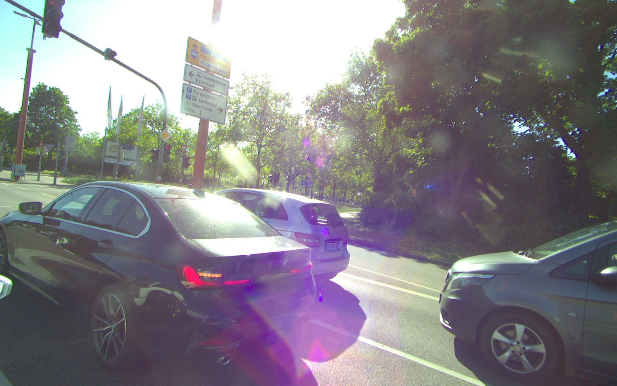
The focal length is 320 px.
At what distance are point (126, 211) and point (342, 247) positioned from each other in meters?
3.80

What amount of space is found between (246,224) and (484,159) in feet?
34.6

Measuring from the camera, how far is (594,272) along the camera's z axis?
300 cm

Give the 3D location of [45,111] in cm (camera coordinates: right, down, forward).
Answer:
(-4348, -1434, 5216)

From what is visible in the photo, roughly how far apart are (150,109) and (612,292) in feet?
148

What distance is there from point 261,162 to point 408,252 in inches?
1034

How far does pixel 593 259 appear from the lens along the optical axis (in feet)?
10.1

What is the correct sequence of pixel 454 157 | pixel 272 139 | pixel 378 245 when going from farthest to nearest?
pixel 272 139, pixel 454 157, pixel 378 245

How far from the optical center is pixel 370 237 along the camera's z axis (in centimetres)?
1442

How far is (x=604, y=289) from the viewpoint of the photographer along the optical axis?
2.97 m

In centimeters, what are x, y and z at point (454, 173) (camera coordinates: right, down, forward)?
(577, -110, 1268)

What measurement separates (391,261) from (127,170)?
236 ft

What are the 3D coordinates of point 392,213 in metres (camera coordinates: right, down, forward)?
(4.22, 0.59, 16.14)

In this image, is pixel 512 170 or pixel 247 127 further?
pixel 247 127

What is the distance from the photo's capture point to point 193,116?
12.8 metres

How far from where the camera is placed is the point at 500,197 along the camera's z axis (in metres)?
14.4

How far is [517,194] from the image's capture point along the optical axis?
1411 centimetres

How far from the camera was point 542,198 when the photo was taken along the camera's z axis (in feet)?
42.7

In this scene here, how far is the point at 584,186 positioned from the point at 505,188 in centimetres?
337

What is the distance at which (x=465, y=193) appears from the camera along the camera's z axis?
52.6ft

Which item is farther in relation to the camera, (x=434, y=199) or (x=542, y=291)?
(x=434, y=199)

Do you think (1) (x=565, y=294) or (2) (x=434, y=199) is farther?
(2) (x=434, y=199)

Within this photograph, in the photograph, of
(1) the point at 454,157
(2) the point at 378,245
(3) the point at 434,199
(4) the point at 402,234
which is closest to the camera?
(2) the point at 378,245
